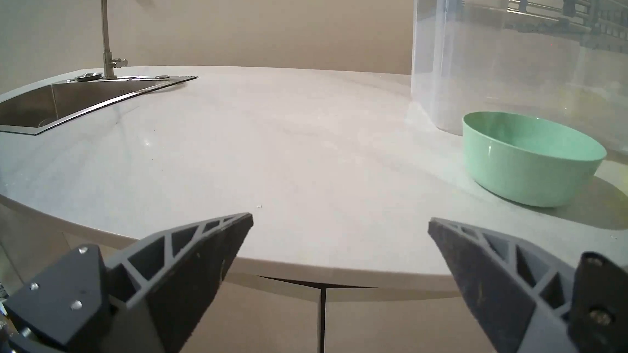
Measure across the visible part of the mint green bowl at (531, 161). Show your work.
Physical size ≈ 9.6 cm
Edges: (463, 144), (592, 176)
Apparent size = √((592 - 463)² + (176 - 144)²) = 133 px
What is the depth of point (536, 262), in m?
0.07
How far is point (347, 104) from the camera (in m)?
0.46
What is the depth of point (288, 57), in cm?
115.1
